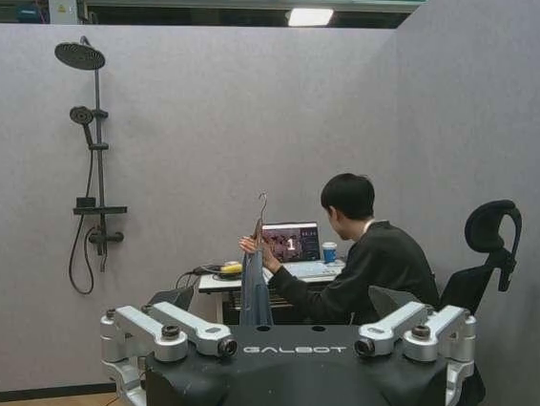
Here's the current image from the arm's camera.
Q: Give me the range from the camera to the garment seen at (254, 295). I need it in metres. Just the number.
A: 1.044
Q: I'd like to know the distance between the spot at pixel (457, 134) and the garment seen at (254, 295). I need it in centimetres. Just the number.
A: 128.3
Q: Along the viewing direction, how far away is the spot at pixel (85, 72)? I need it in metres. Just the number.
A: 1.806
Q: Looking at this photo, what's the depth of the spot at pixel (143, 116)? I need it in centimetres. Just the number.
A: 187.6
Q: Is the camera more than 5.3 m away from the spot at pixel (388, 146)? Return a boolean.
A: false
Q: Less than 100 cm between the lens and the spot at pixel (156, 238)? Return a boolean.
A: false
